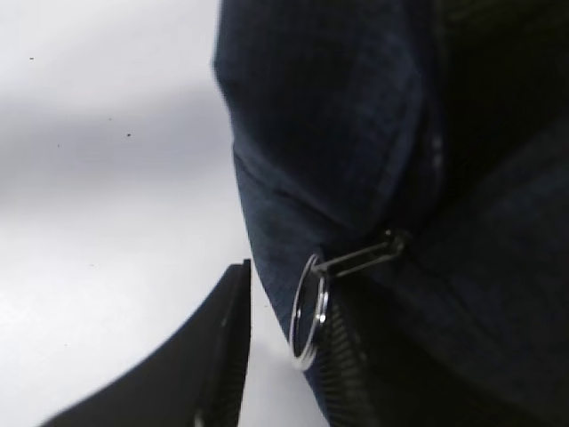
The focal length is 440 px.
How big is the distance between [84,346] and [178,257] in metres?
0.05

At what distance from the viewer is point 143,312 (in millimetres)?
169

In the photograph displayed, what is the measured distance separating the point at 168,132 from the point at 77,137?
0.04 meters

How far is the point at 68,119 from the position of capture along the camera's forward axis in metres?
0.21

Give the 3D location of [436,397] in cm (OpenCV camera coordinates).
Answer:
(2.1, 2.8, 6.1)

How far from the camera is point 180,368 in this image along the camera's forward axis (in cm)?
7.0

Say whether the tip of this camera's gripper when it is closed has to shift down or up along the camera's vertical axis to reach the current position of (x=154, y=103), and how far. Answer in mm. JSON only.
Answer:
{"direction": "up", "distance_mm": 72}

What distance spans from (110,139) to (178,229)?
0.06 m

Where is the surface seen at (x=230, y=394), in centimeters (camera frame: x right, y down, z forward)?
(-1.1, 3.8, 8.5)

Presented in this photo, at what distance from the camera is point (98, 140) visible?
20.5cm

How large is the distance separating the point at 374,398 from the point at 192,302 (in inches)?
4.76

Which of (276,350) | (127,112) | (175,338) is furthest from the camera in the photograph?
(127,112)

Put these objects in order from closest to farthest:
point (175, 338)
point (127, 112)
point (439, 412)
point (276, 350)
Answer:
point (439, 412) < point (175, 338) < point (276, 350) < point (127, 112)

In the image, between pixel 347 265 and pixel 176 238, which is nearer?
pixel 347 265

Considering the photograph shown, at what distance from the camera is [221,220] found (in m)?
0.19

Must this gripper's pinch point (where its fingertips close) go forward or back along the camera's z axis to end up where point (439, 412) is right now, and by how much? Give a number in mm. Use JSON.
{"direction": "back", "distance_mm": 64}

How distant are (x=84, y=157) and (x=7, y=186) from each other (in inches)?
1.33

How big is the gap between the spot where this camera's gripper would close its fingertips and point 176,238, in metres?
0.08

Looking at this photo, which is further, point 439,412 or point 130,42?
point 130,42

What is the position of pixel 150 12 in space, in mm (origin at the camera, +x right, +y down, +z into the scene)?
(-76, -103, 245)

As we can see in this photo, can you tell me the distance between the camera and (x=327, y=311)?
97 mm

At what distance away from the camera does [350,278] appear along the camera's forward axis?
10.3 centimetres

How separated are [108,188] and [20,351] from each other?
7.1 centimetres

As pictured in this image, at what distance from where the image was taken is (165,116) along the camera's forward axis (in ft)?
0.70

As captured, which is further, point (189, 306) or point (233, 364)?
point (189, 306)

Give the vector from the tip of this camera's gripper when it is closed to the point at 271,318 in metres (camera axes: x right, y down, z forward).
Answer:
(-0.005, 0.021, 0.047)

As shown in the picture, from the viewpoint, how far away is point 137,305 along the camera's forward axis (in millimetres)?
170
